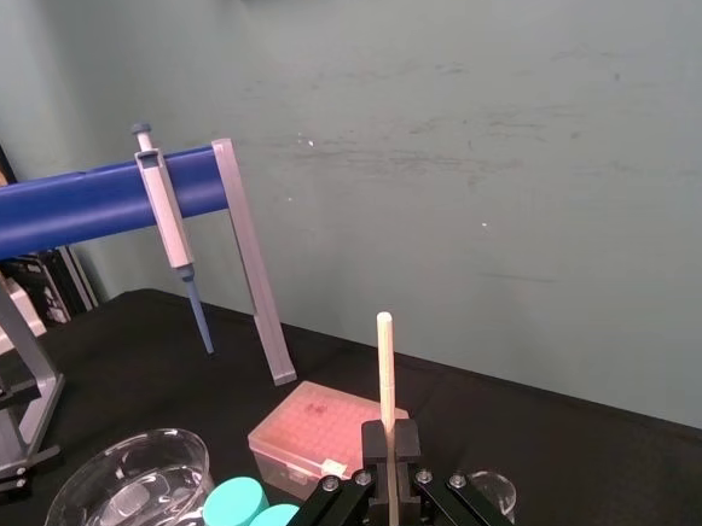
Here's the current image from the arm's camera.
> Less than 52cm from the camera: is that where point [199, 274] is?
No
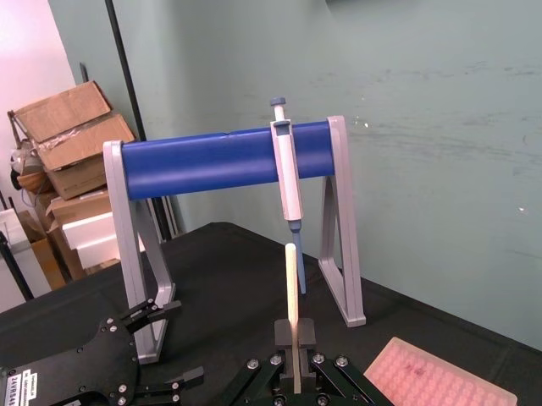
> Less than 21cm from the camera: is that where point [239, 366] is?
No
